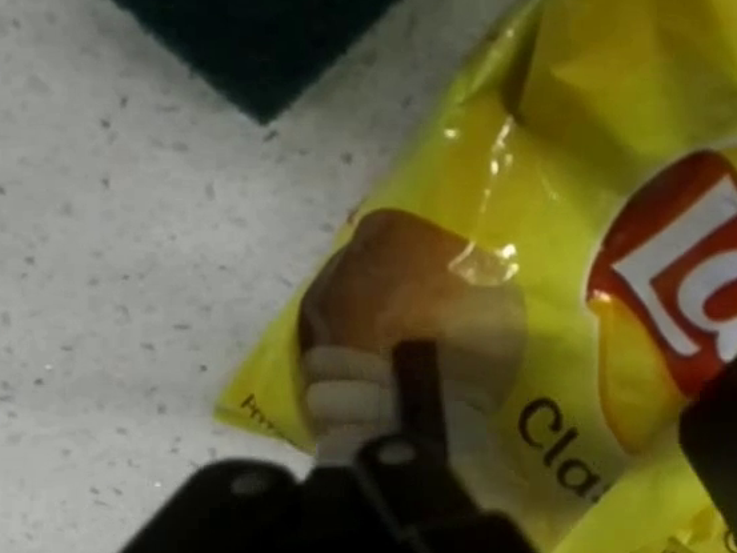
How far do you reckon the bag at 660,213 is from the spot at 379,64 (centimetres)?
Roughly 6 centimetres
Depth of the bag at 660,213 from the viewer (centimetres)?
Roughly 14 centimetres
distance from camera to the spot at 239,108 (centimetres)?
Roughly 17 centimetres
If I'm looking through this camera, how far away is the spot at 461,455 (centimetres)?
Roughly 15 centimetres
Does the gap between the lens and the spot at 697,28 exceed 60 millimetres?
Yes
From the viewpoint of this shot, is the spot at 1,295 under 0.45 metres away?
Yes
